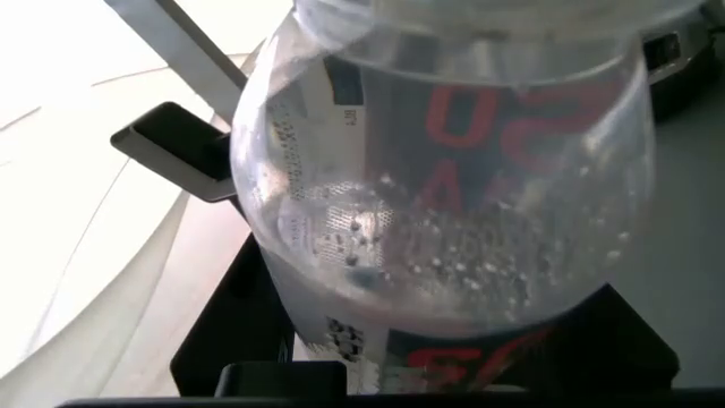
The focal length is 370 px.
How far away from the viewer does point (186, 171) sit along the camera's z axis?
0.269 m

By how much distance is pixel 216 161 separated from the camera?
27.6cm

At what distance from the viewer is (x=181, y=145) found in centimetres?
26.9

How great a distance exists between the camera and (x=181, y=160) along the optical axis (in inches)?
10.45
